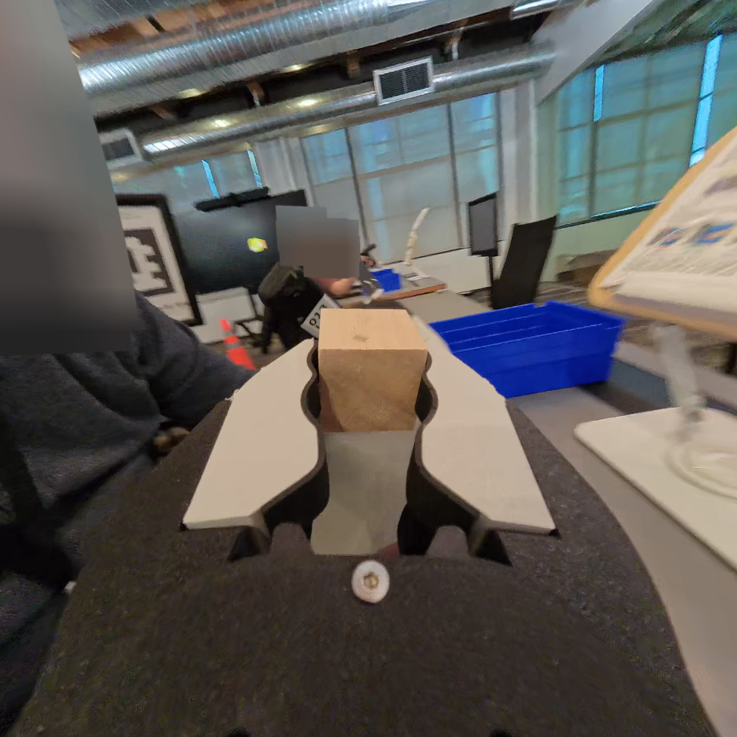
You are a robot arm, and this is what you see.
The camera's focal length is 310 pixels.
> Estimate the camera's range to pixel <691, 332>. [m] Just the number.
2.25
> Depth estimate for pixel <414, 553>, please. [m] Just the number.
0.28
> camera to pixel <147, 359> longer than camera to pixel <233, 195>? (Y/N)
N.
> How far away from the viewer does pixel <506, 292> sit in m? Just the number.
1.50
> Pixel <313, 537> vs pixel <541, 262>: is the first one nearer the camera? (Y/N)
Y.
> Length of the straight line joining pixel <506, 292> and pixel <691, 332> in m? Just the number.
1.84
